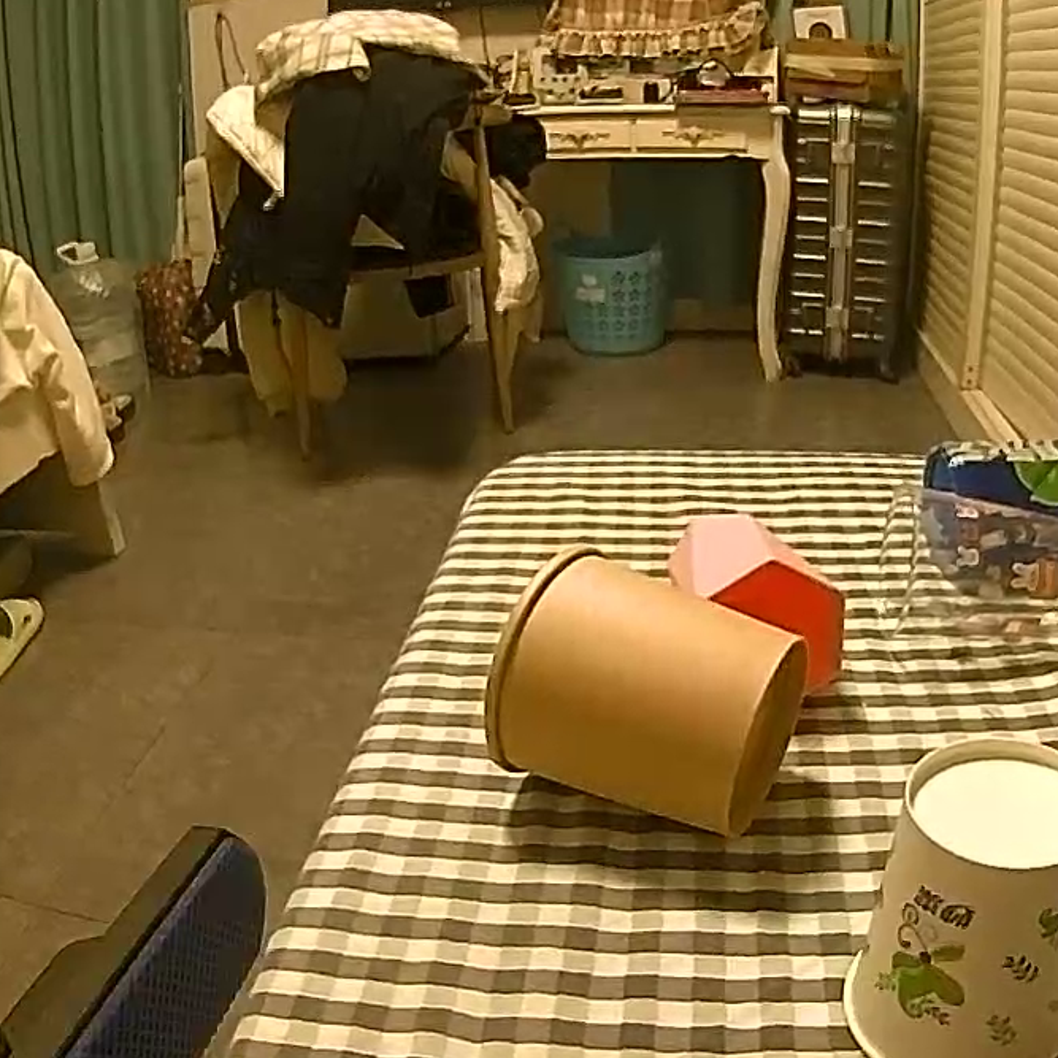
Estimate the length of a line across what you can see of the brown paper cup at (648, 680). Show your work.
Physical size ~ 7.4 cm
Edge pixels: (607, 800), (680, 588)
Size in pixels = sqrt((680 - 607)**2 + (800 - 588)**2) = 224 px
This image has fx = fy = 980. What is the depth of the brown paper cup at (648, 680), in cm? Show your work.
Distance = focal length * physical size / size in pixels = 980 * 7.4 / 224 = 32.4 cm
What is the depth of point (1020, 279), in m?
1.690
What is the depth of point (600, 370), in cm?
254.7
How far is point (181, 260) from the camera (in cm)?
259.6
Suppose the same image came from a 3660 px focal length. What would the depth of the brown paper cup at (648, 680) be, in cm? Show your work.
Distance = focal length * physical size / size in pixels = 3660 * 7.4 / 224 = 120.9 cm
